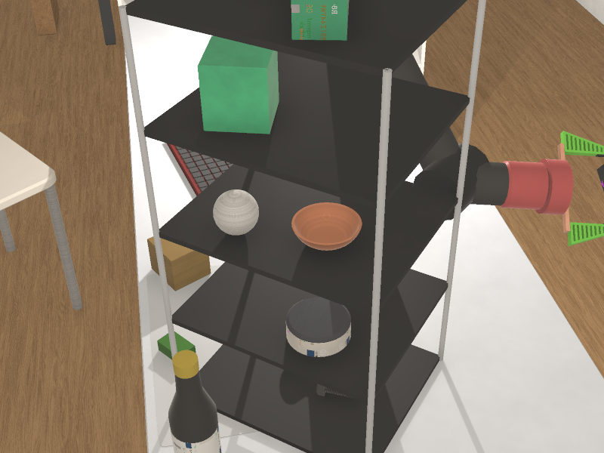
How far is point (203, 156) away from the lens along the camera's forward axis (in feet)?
5.74

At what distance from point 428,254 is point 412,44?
743 mm

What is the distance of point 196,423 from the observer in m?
1.04

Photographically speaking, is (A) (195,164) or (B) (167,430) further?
(A) (195,164)

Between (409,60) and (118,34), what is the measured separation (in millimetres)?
2975

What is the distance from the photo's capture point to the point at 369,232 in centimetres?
106.9

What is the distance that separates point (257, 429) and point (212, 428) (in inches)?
6.40

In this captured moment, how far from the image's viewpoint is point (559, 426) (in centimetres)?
120.7

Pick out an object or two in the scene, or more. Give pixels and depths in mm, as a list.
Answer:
- can (318, 327): 1099 mm
- bowl (326, 226): 1075 mm

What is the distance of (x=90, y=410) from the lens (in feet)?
7.15

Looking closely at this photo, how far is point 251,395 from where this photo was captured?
4.101 ft

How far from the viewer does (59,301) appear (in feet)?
8.23

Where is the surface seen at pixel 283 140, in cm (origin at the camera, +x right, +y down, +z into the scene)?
(-2.1, -9.6, 96.3)

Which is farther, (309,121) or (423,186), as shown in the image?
(423,186)

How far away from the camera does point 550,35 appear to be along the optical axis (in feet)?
12.74

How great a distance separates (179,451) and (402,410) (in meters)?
0.33

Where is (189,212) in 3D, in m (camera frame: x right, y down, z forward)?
(-0.146, -0.018, 1.109)

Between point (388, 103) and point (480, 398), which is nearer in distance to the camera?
point (388, 103)
